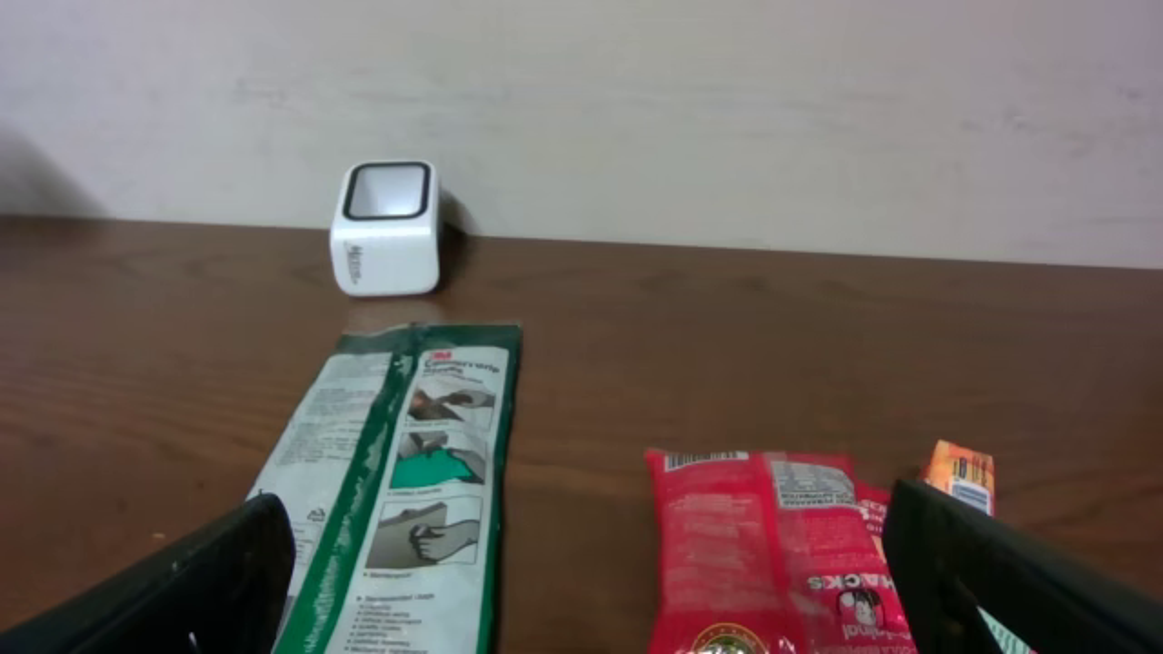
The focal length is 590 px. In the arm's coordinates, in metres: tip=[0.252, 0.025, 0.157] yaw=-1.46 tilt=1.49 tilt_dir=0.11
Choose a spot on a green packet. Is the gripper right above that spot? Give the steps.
Green packet: pixel (382, 473)
Spot straight below the gripper: below the picture
Offset right in the picture ≈ -0.105 m
Offset up in the picture ≈ 0.169 m
Picture right, in the arm's axes = (cos(yaw), sin(yaw)) = (cos(-1.46), sin(-1.46)) = (0.111, -0.994)
Picture up, in the arm's axes = (-sin(yaw), cos(yaw)) = (0.994, 0.111)
Move = offset right × picture right + offset up × picture up = -0.105 × (0.111, -0.994) + 0.169 × (0.994, 0.111) = (0.156, 0.123) m
Goal = tip + move = (0.252, 0.025) + (0.156, 0.123) = (0.408, 0.148) m
Length of the move = √(0.156² + 0.123²) = 0.199 m
Lined up (within 0.02 m)? 0.199 ≥ 0.02, so no
